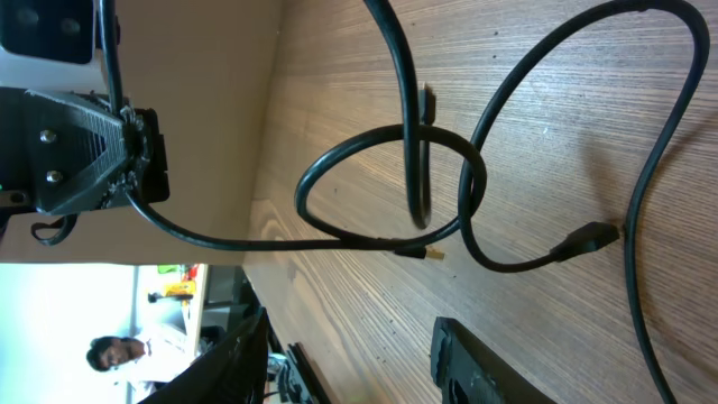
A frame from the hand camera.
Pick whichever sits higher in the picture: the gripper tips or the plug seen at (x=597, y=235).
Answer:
the plug seen at (x=597, y=235)
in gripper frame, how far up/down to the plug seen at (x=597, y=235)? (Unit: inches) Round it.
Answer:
2 in down
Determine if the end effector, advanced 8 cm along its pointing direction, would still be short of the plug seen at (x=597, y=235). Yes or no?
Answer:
yes
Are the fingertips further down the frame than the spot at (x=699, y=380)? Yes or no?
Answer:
no
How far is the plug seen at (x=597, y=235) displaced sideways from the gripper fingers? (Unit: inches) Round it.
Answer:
6 in right
